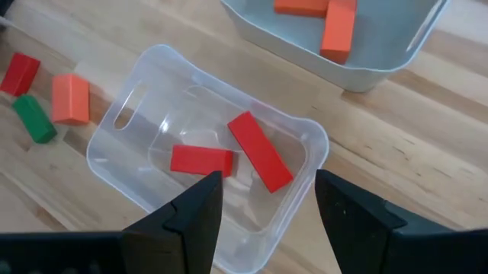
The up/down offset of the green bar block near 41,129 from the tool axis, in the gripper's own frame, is 5cm down.
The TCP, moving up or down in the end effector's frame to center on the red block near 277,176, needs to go 7cm down.
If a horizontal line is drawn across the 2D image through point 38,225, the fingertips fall above it.
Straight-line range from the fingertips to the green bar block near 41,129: 36cm.
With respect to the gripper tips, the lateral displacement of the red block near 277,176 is 2cm to the right.
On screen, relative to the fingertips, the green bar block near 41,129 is higher.
